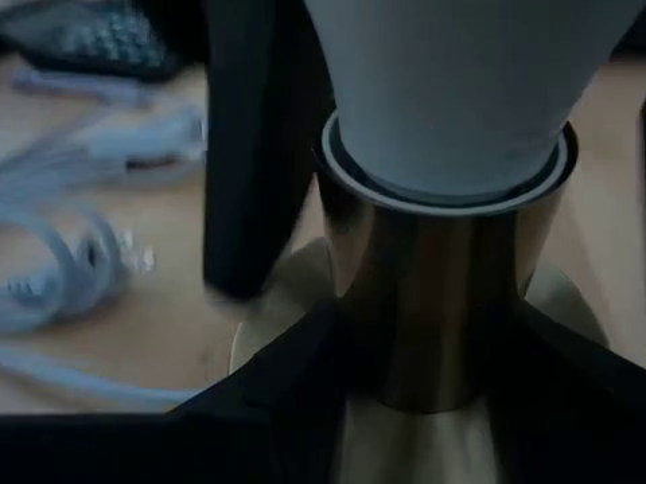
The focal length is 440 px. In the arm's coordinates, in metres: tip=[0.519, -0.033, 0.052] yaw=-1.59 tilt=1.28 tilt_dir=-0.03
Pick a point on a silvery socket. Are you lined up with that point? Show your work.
Silvery socket: at (438, 309)
Going straight down, the gripper lands at: (410, 411)
Gap right in the image ≈ -0.001 m
Gap up in the image ≈ -0.024 m (as if seen from straight overhead; perspective puts the point's pixel above the landing spot)
Image right, in the arm's axes = (cos(yaw), sin(yaw)) = (cos(-1.59), sin(-1.59)) = (-0.019, -1.000)
Image up, in the arm's axes = (-sin(yaw), cos(yaw)) = (1.000, -0.019)
Move = gap right · image right + gap up · image up = -0.001 · (-0.019, -1.000) + (-0.024) · (1.000, -0.019) = (-0.024, 0.001) m
Target = tip + move = (0.519, -0.033) + (-0.024, 0.001) = (0.495, -0.032) m
Length of the move = √((-0.024)² + 0.001²) = 0.024 m
Lined up (within 0.02 m)? 0.024 ≥ 0.02, so no
